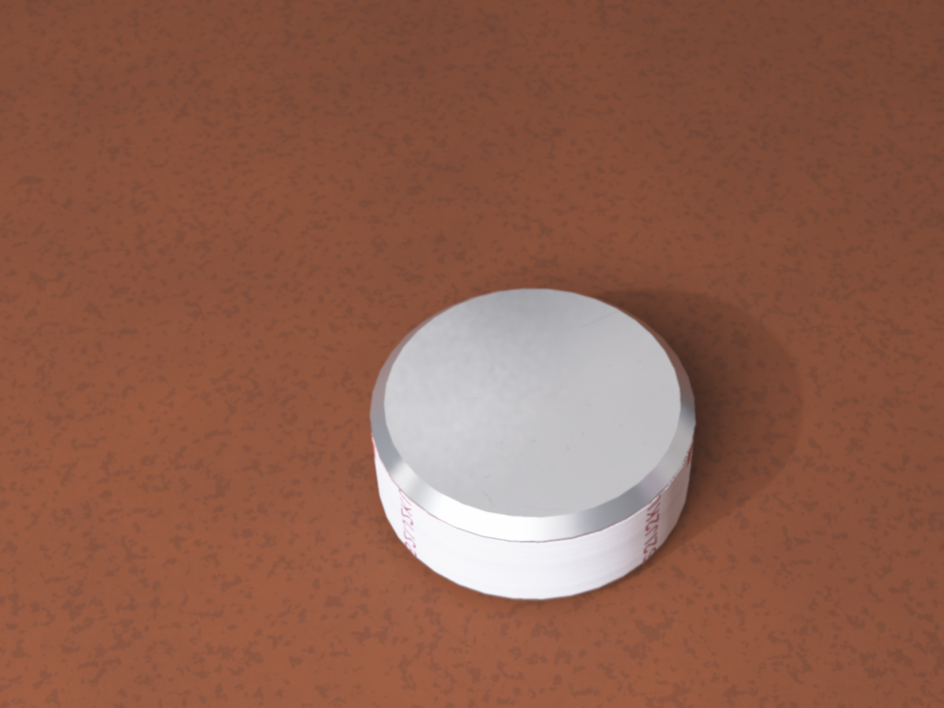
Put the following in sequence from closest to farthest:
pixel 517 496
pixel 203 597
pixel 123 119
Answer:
pixel 517 496 < pixel 203 597 < pixel 123 119

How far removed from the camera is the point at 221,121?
1.776ft

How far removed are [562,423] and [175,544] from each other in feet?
0.364

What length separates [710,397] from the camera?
0.453 m

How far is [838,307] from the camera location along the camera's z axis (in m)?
0.474

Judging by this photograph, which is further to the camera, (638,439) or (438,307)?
(438,307)

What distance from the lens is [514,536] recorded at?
38.6 centimetres

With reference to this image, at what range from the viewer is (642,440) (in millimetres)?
400

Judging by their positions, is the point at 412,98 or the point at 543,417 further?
the point at 412,98

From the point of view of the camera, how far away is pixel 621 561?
403mm

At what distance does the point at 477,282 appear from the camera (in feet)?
1.597

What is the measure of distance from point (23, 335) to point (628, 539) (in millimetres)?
200

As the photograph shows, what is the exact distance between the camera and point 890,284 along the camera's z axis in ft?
1.574

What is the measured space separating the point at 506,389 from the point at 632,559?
55 mm

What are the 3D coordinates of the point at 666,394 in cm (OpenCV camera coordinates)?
(5.0, 1.0, 41.0)

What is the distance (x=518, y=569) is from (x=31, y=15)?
1.029 feet

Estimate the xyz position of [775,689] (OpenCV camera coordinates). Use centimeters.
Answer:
(7.5, 8.3, 39.2)
